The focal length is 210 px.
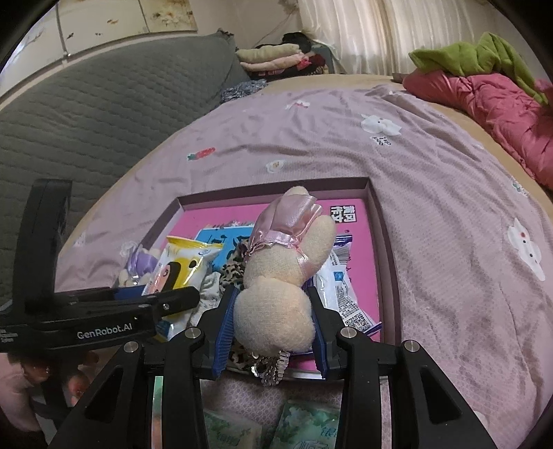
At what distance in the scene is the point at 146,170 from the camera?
516 millimetres

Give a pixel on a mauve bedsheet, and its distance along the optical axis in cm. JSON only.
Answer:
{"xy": [431, 214], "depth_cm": 20.3}

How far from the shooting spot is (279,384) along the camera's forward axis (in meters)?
0.132

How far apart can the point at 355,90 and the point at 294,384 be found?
0.891 meters

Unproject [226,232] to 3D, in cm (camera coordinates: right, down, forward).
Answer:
(-6.1, -0.6, 27.6)

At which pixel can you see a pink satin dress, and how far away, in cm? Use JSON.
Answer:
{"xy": [283, 220], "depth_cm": 11.6}

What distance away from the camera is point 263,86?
118.6 cm

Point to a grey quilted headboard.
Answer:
(103, 103)

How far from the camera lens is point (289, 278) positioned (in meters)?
0.102

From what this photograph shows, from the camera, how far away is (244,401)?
0.420 ft

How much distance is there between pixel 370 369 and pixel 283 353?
4.0cm

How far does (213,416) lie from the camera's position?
0.108 metres

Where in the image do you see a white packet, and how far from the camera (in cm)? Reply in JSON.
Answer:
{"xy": [341, 296], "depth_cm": 14.3}

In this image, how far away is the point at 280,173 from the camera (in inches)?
13.24

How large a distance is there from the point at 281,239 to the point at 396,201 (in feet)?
0.641

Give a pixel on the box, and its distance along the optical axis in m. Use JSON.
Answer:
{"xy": [374, 207], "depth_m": 0.218}

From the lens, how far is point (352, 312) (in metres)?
0.138

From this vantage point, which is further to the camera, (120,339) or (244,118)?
(244,118)

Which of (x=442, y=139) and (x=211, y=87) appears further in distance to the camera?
(x=211, y=87)

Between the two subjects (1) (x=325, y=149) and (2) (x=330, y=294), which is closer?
(2) (x=330, y=294)

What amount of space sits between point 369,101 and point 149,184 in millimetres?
681

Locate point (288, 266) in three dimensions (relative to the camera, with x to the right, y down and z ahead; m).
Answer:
(0.007, 0.014, 0.104)
